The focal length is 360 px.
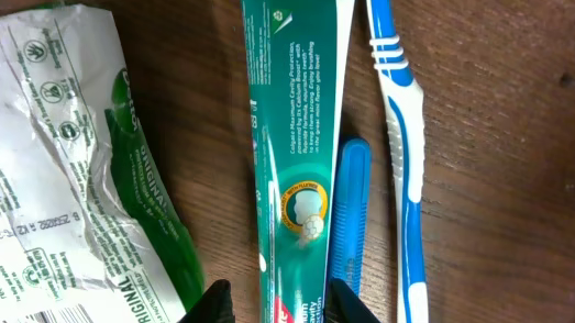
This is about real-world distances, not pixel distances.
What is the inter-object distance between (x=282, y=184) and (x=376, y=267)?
0.193 ft

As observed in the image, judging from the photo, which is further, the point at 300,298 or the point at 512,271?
the point at 512,271

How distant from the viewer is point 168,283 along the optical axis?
9.3 centimetres

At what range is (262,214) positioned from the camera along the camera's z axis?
0.337 feet

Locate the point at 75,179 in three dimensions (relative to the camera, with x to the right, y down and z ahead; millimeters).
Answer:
(-50, 4, 83)

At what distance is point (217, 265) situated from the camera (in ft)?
0.42

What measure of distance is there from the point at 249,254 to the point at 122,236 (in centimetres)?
5.0

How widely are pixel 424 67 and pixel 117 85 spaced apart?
0.09 metres

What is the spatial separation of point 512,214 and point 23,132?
152 millimetres

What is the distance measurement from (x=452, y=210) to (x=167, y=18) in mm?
113

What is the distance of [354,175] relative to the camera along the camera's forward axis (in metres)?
0.11

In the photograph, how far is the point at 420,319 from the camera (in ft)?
0.41

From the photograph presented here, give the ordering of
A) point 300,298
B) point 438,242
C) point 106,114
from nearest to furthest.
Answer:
point 106,114
point 300,298
point 438,242

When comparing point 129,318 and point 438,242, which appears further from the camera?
point 438,242

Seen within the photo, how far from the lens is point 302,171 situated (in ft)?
0.32

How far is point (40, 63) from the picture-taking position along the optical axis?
0.07m

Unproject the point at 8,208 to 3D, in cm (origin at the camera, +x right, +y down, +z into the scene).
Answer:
(-6.6, 1.1, 8.2)

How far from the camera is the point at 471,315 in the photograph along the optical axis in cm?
14.2

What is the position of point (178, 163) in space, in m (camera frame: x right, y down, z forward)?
(-0.035, 0.001, 0.115)

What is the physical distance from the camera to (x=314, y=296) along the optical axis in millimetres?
109

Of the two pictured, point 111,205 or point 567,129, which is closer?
point 111,205

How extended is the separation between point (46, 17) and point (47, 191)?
39 mm

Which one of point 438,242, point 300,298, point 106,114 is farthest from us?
point 438,242
